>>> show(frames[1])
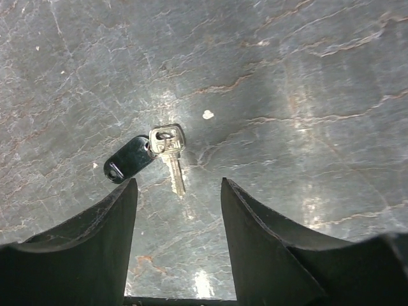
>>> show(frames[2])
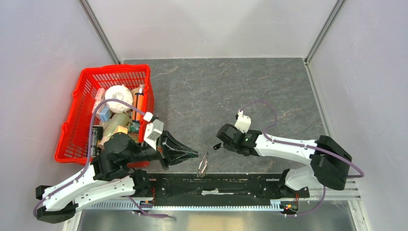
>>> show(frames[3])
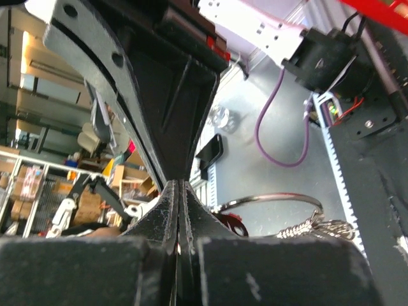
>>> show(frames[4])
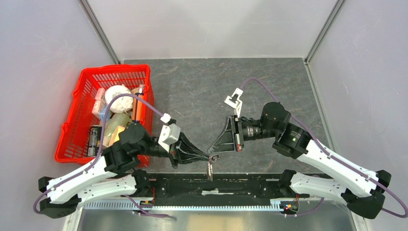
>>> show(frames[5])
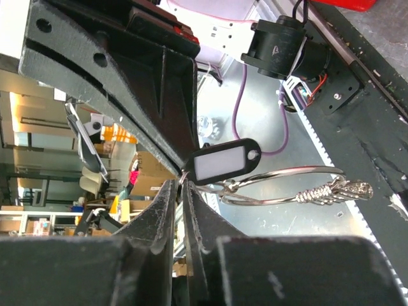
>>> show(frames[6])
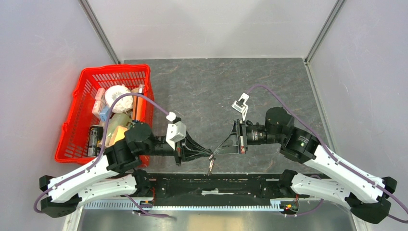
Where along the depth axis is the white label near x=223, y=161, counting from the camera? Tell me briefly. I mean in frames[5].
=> 6.0 inches.
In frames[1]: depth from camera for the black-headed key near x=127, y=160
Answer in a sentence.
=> I'd say 8.0 inches.
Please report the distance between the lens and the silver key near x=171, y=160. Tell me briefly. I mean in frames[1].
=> About 7.6 inches.
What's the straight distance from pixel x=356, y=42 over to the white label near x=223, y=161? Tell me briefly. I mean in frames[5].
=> Around 16.5 inches, point to point.
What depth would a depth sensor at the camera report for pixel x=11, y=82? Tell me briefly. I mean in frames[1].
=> 8.0 inches from the camera.
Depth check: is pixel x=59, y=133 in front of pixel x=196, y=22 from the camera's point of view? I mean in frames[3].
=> no
